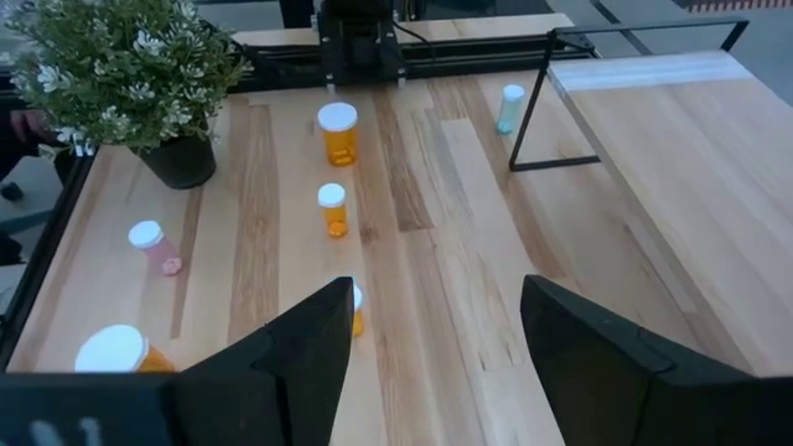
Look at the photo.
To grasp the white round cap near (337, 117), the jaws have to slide left.
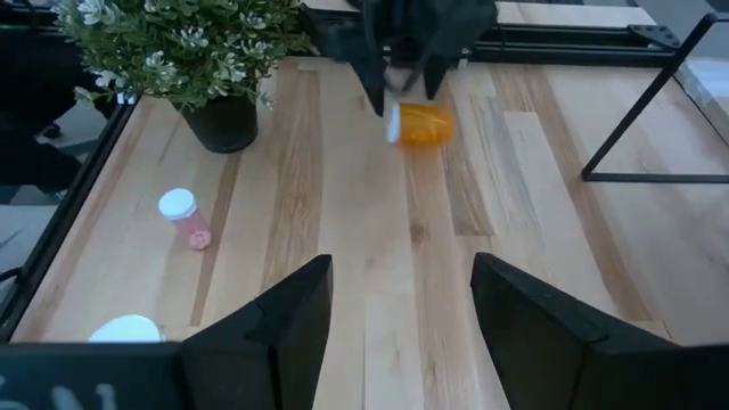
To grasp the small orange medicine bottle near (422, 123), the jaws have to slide right.
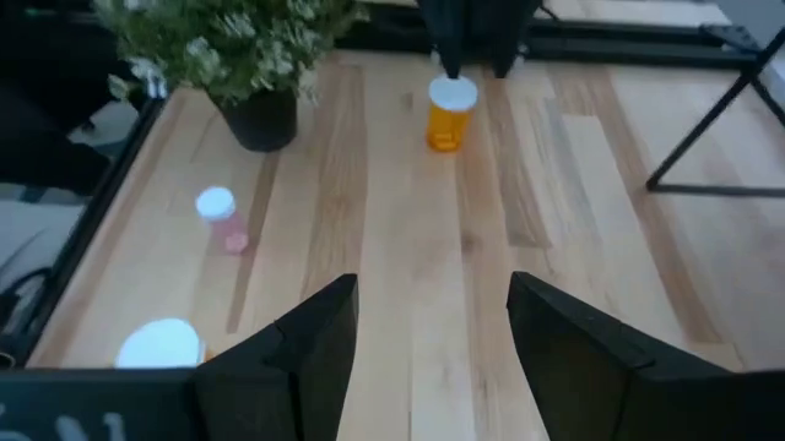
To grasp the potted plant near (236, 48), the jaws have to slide left.
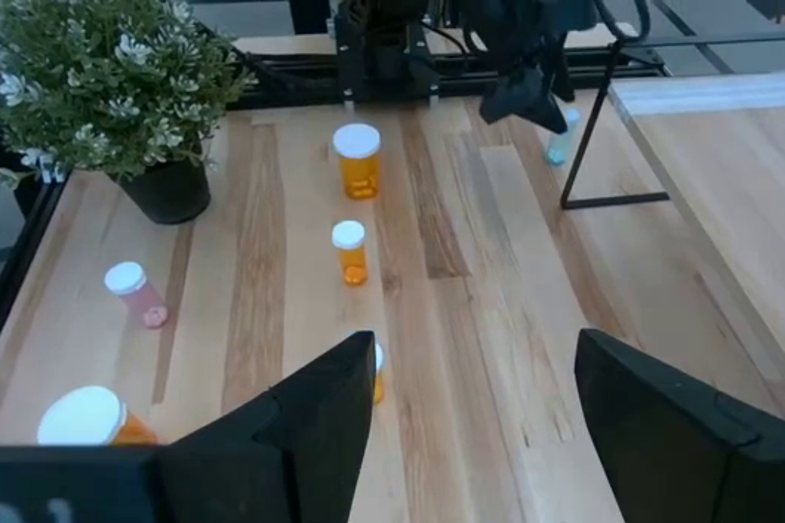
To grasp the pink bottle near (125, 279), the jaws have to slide left.
